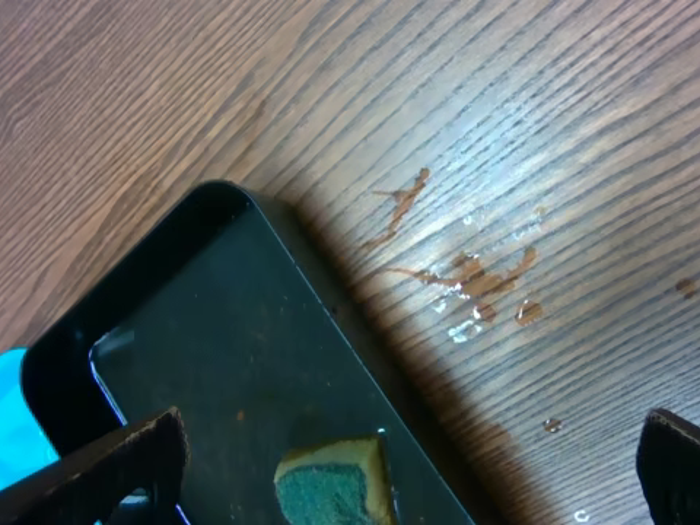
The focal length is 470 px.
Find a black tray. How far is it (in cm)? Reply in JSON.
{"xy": [218, 333], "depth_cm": 26.2}
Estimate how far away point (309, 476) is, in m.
0.228
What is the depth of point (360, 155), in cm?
23.2
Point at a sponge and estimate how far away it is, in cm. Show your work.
Location: (331, 479)
Opposite edges: (277, 497), (386, 479)
Size in pixels = √((386 − 277)² + (497 − 479)²) = 110 px
True size ≈ 5.5 cm
Depth = focal length × true size ÷ size in pixels = 470 × 5.5 ÷ 110 = 23.5 cm
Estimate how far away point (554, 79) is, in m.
0.203
